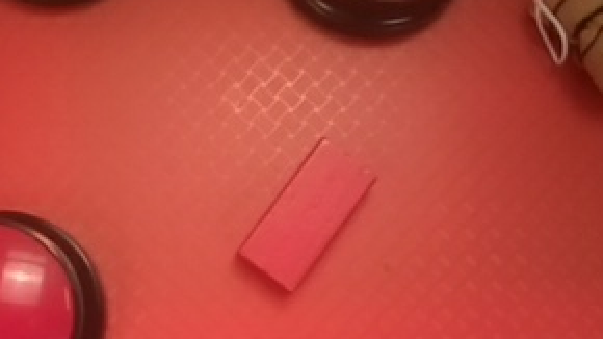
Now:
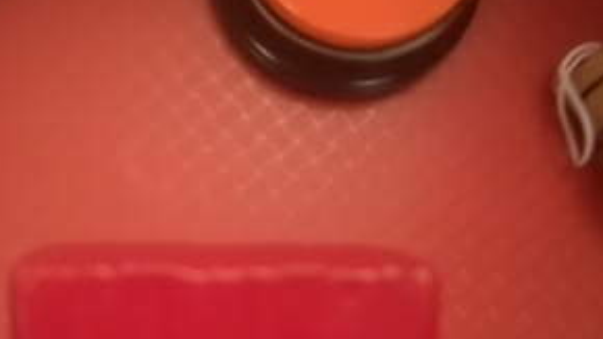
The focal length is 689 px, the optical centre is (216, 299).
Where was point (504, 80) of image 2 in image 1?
[495, 13]
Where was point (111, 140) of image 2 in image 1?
[216, 87]
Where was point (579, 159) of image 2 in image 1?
[558, 59]
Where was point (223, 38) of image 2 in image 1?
[289, 6]
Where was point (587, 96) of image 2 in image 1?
[557, 11]
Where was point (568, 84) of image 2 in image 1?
[542, 5]
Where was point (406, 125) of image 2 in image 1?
[430, 52]
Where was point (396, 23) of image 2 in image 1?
out of view
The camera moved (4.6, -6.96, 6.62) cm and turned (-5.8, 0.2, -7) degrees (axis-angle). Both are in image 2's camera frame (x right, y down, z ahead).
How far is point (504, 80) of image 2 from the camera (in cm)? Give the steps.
In image 1: (495, 13)
Lens distortion: too large to triangulate
Estimated depth ≈ 22.0 cm
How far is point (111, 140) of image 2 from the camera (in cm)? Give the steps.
In image 1: (216, 87)
Lens distortion: small
Without the rotation = (216, 87) rotated by (5.8, -0.2, 7) degrees = (245, 10)
Parallax in x = 245 − 111 = 134 px
Pixels from centre = 245 − 216 = 29 px
Depth = (focal length × move right − pixels from centre × move ahead) ÷ parallax = (689 × 4.6 − 29 × 6.62) ÷ 134 = (3169.4 − 191.98) ÷ 134 = 2977.42 ÷ 134 = 22.2 cm
